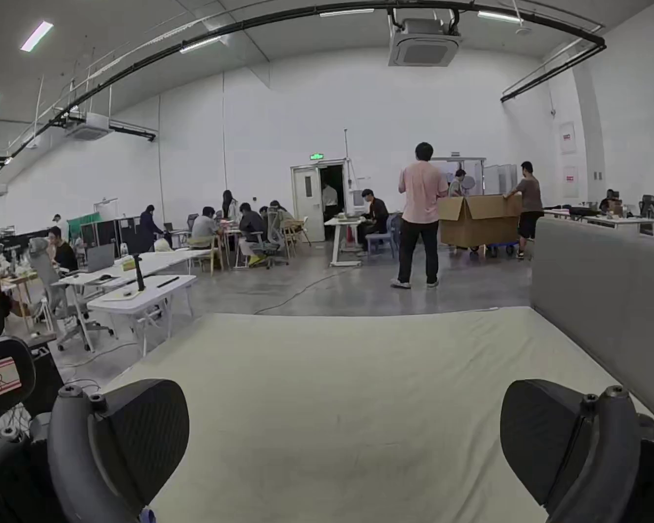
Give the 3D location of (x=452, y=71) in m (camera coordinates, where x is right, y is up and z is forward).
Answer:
(3.332, 5.111, 5.848)

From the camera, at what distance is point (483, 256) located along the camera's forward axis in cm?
457.8

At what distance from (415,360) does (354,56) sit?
7.83m

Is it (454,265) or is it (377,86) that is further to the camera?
(377,86)

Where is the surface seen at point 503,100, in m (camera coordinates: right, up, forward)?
(4.755, 4.354, 5.699)

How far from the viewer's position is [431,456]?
577mm

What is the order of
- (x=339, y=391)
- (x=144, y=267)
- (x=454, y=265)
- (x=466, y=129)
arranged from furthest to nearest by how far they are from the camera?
(x=466, y=129), (x=454, y=265), (x=144, y=267), (x=339, y=391)

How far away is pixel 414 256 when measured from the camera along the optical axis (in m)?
5.10

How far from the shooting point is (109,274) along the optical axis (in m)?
1.82

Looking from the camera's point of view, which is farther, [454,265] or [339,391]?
[454,265]

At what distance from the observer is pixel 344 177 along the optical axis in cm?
699.9

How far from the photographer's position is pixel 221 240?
509.7cm

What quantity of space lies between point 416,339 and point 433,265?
7.616 ft

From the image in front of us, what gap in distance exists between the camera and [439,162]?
6574 millimetres

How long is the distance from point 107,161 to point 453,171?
11.68 meters

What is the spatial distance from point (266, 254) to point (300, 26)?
528.7 centimetres

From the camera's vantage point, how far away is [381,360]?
1.07 metres

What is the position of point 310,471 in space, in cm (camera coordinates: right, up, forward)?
(-5.0, -53.5, 58.2)

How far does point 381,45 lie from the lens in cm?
589.9

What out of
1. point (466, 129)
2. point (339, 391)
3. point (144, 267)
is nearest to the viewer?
point (339, 391)

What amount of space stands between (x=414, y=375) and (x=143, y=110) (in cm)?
1071.3

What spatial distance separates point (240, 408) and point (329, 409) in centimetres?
30.1

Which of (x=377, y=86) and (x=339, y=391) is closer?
(x=339, y=391)
